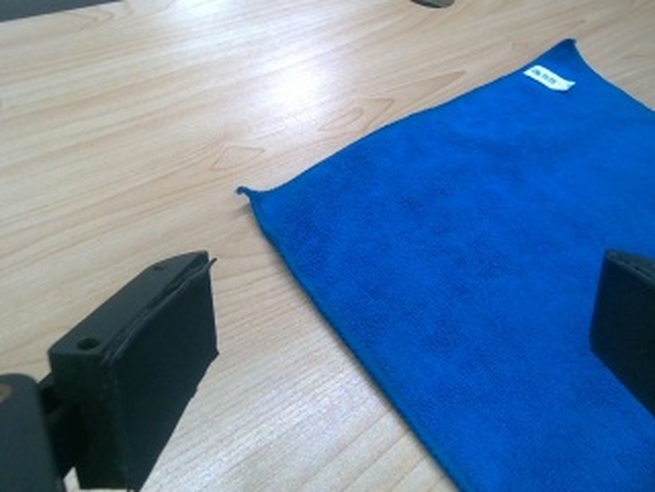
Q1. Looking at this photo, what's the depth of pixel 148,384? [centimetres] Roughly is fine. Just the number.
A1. 7

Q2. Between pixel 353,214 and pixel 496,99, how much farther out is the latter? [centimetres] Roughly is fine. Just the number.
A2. 7

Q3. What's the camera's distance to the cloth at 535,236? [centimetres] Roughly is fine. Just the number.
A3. 23

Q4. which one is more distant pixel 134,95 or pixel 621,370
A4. pixel 134,95

